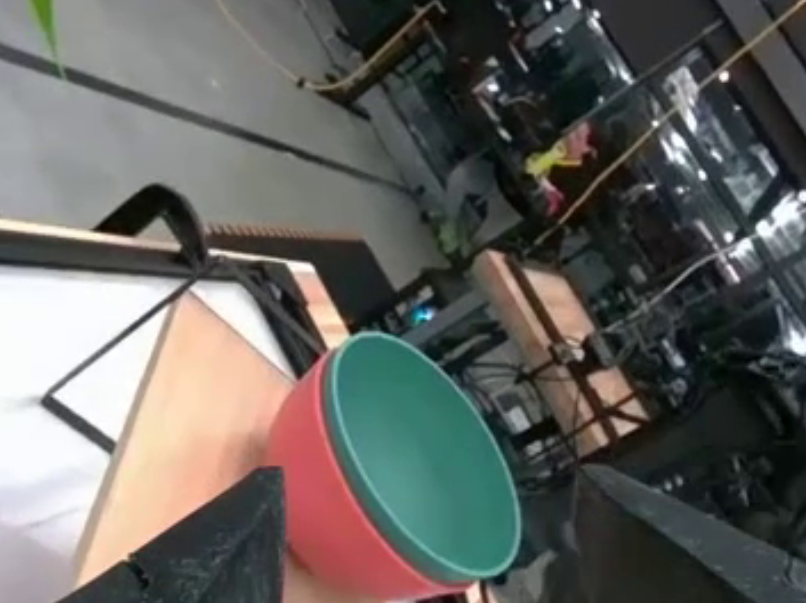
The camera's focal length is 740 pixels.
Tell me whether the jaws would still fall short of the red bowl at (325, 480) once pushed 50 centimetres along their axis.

nope

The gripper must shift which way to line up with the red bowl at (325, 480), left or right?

left

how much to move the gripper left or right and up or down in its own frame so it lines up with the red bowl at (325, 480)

left: 3.0 centimetres, down: 11.2 centimetres

